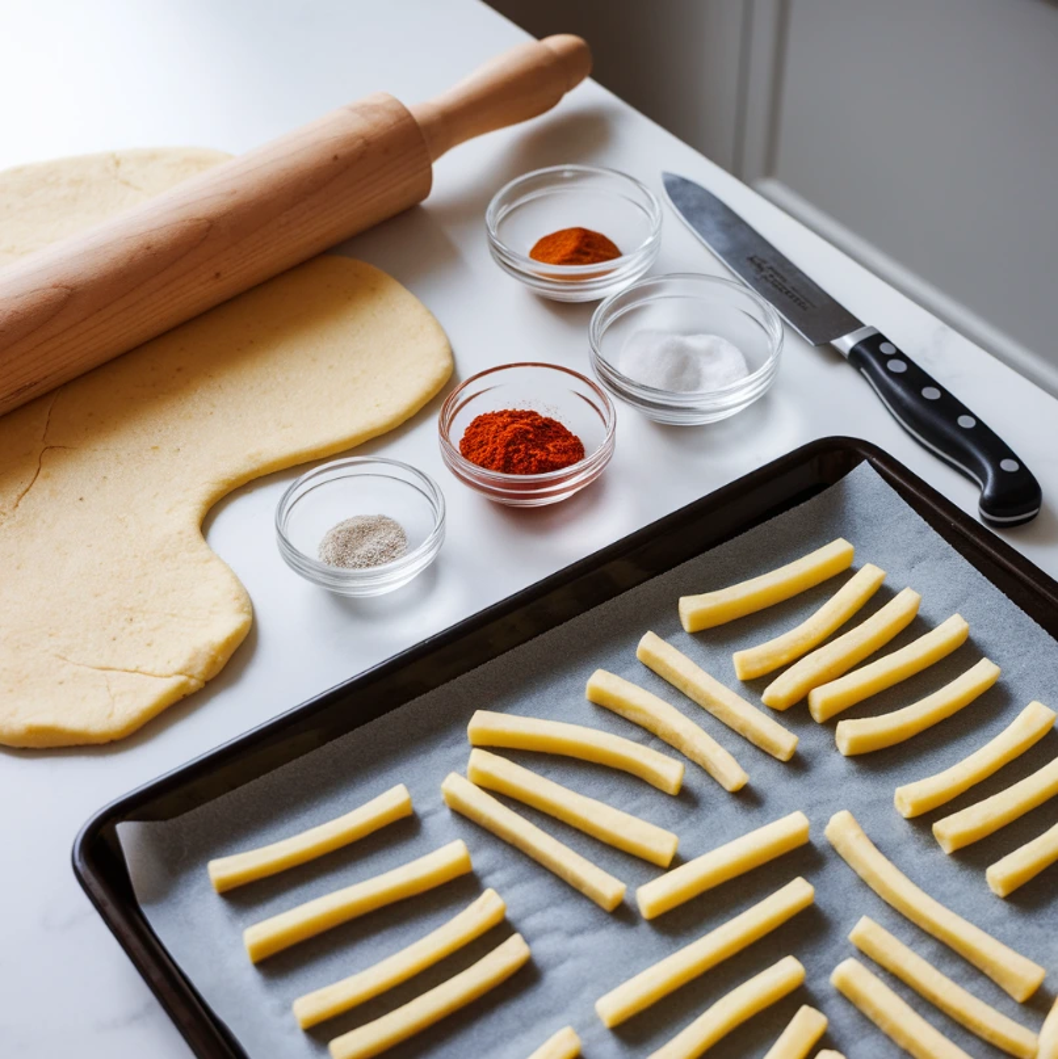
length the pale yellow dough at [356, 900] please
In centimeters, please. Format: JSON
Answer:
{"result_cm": 9.0}
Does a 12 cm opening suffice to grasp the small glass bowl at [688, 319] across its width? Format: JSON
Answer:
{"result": true}
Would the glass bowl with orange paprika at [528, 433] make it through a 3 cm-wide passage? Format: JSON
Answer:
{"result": false}
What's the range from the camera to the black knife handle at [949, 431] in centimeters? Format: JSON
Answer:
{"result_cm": 78.4}
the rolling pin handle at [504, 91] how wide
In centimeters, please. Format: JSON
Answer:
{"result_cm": 3.6}
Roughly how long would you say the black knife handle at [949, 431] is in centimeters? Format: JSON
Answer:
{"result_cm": 11.0}
